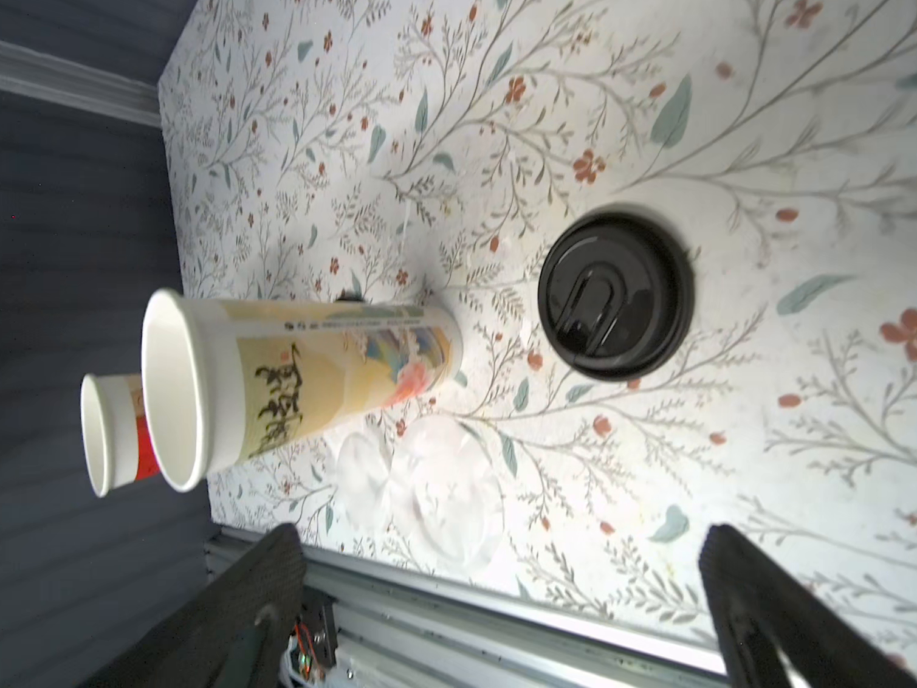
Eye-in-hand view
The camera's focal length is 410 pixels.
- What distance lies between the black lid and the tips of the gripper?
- The black lid sits 15.2 cm from the gripper's fingertips.
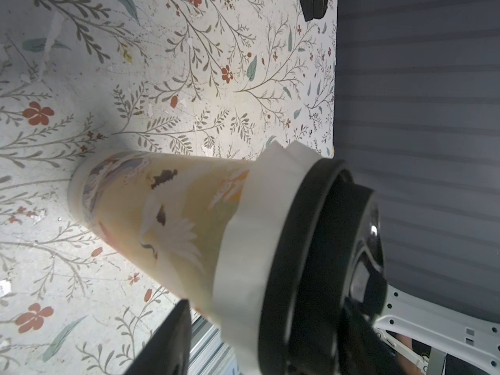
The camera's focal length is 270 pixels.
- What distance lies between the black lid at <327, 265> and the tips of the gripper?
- The black lid at <327, 265> sits 3.3 cm from the gripper's fingertips.
